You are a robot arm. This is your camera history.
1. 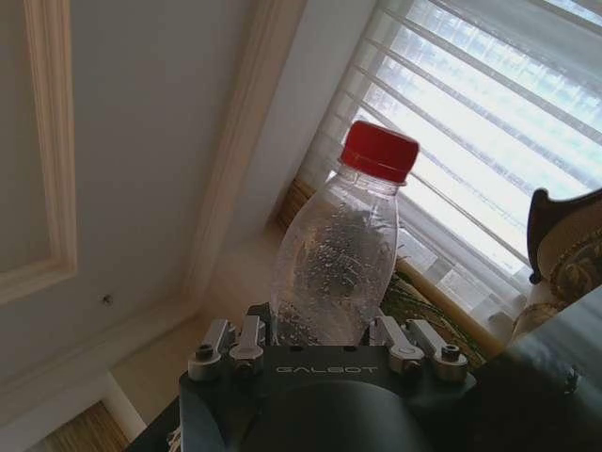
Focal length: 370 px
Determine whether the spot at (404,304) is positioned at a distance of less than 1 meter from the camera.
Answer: No.
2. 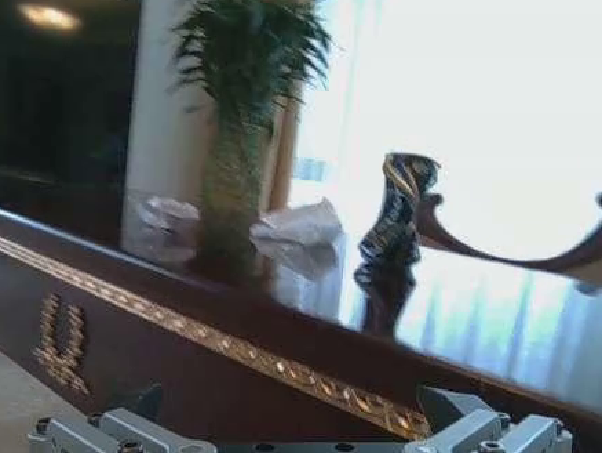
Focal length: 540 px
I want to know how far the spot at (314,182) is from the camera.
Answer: 3.10 meters.
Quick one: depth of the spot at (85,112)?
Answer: 2.61 meters.
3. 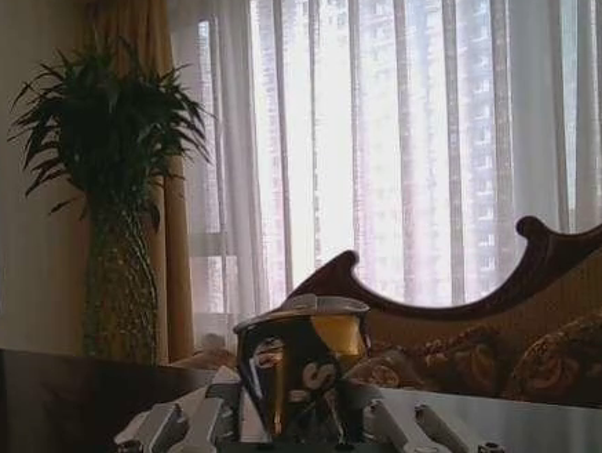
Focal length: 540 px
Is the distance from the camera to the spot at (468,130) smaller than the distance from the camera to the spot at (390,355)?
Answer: No.
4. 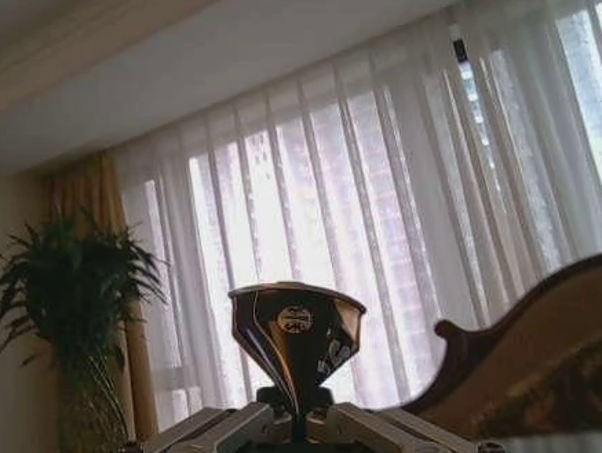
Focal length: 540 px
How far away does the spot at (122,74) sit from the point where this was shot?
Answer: 2.35 meters.
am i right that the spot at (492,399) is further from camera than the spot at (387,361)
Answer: No.
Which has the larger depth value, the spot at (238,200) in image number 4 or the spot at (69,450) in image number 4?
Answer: The spot at (238,200) in image number 4.
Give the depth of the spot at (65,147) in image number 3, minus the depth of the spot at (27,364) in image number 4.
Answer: -0.74 meters.
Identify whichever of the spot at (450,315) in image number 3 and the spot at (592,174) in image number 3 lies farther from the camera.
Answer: The spot at (592,174) in image number 3.
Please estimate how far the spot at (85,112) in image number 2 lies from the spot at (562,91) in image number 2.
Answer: 2.14 meters.
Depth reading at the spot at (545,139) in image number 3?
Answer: 2.10 meters.
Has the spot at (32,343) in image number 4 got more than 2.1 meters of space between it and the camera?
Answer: Yes.
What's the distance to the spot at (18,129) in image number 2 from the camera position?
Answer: 2.55 meters.
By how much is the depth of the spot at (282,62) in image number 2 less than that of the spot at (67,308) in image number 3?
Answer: 0.39 meters.
